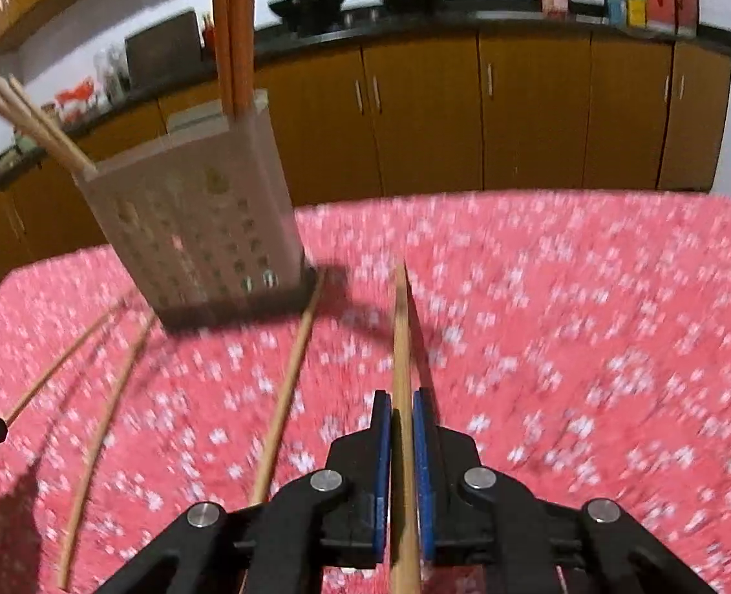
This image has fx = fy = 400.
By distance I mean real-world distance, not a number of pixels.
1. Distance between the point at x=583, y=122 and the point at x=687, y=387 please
136.4 cm
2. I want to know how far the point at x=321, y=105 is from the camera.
121.6 cm
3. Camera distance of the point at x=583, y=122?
118.6 cm
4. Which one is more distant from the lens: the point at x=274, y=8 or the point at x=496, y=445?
the point at x=274, y=8
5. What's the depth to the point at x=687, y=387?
17.0 cm
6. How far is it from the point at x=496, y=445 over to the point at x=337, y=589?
10.2 cm
